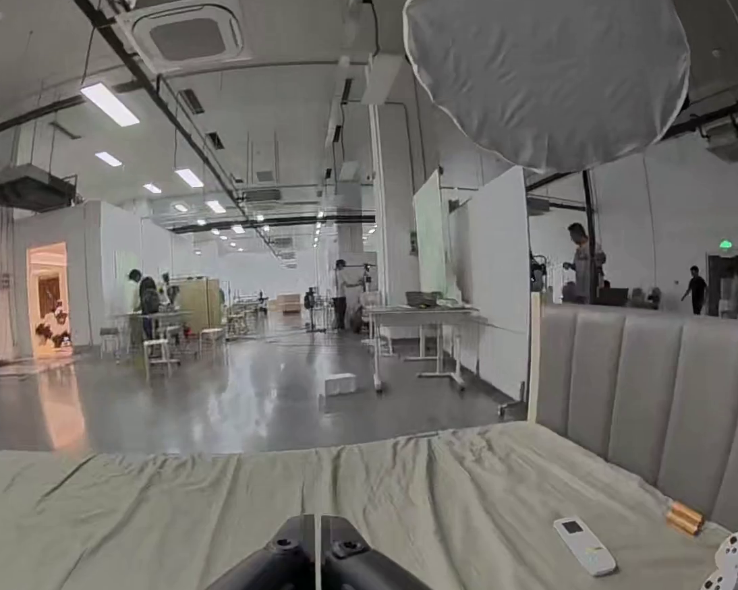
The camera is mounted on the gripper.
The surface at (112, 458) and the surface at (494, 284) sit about 3.00 m from each other.
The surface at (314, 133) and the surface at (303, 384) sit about 5.65 m from each other.
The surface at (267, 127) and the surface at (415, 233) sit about 3.83 m from each other.
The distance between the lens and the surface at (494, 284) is 3.18 m.
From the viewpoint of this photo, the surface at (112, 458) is 0.78 m away.
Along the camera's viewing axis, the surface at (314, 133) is 7.44 m out.
